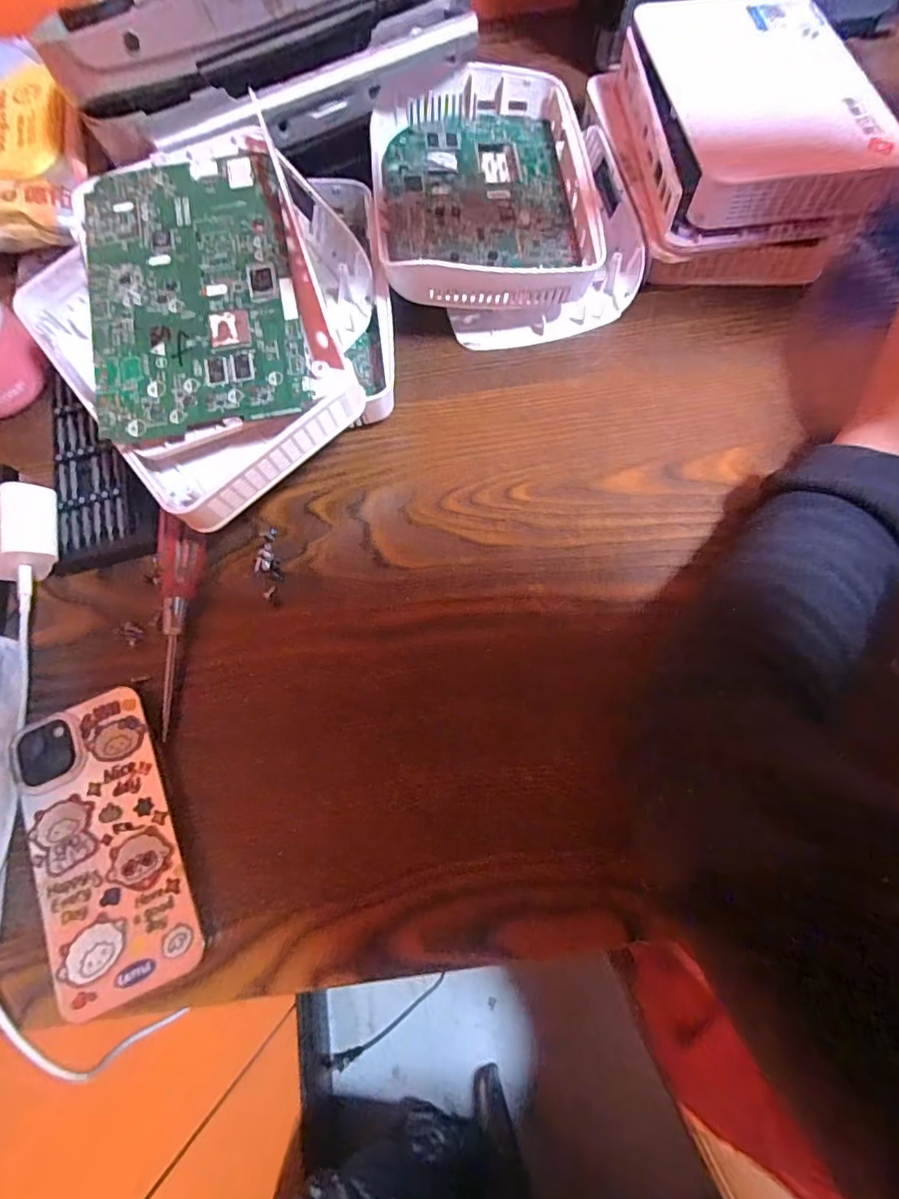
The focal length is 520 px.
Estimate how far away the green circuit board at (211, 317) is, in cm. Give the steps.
Edge pixels: (166, 163), (209, 427)
Physical size across the line of sight ≈ 14.0 cm
Apparent size = sqrt((209 - 166)^2 + (427 - 163)^2) = 267 px
Distance from the camera = focal length * physical size / apparent size = 520 * 14.0 / 267 = 27.3 cm
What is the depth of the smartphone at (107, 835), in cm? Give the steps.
Edge pixels: (63, 710), (138, 999)
Physical size across the line of sight ≈ 15.2 cm
Apparent size = sqrt((138 - 63)^2 + (999 - 710)^2) = 299 px
Distance from the camera = focal length * physical size / apparent size = 520 * 15.2 / 299 = 26.4 cm
